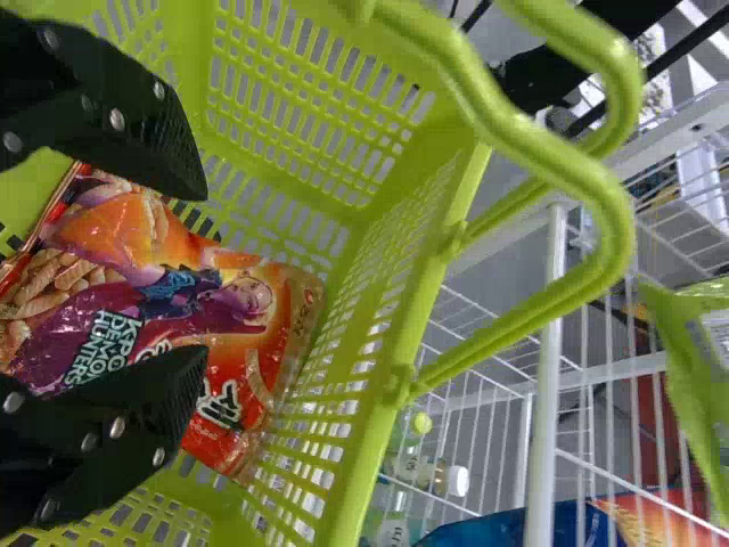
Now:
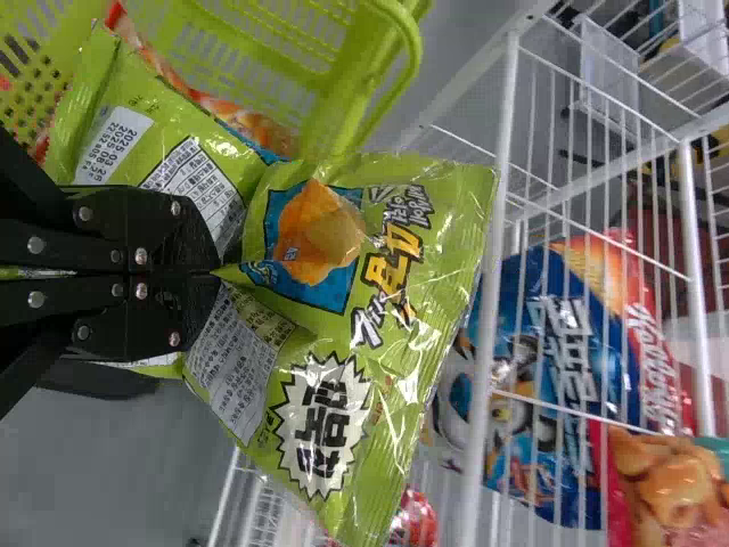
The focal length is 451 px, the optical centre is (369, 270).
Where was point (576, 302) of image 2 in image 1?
out of view
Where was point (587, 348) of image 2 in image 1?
out of view
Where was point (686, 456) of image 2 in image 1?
out of view
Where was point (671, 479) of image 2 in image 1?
out of view
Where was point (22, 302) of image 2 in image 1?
on the gripper
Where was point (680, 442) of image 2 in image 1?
out of view
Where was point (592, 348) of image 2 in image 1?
out of view
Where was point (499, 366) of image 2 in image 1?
out of view
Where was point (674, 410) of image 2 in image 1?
out of view
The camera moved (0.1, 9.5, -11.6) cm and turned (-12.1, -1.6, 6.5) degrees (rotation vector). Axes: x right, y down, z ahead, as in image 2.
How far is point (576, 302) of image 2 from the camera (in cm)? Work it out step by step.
In image 1: out of view, so can't triangulate
Depth ≈ 41.4 cm
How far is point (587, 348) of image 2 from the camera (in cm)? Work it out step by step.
In image 1: out of view, so can't triangulate
Depth ≈ 41.0 cm
